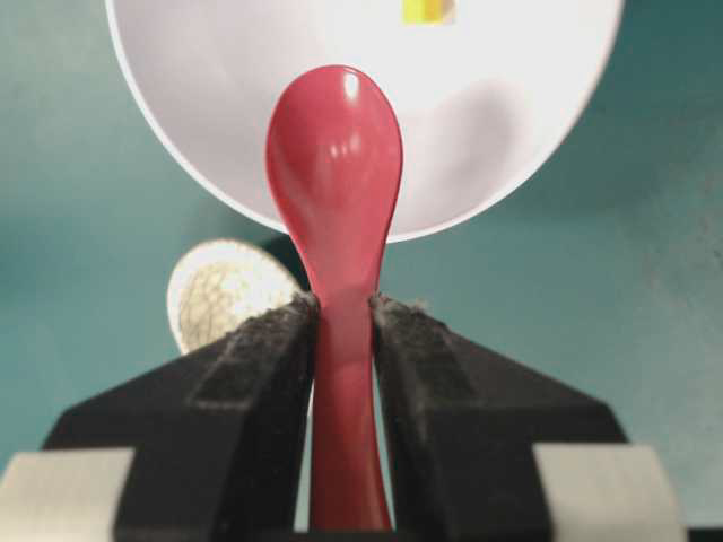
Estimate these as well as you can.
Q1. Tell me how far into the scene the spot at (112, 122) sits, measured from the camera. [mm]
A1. 309 millimetres.

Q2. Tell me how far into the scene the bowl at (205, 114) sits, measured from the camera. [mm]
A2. 236 millimetres.

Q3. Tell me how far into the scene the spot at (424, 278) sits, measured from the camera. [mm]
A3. 292 millimetres.

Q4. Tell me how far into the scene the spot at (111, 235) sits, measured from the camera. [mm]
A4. 329 millimetres.

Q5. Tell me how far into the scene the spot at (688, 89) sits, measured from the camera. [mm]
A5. 245 millimetres.

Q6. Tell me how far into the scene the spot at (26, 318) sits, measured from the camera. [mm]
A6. 359 millimetres.

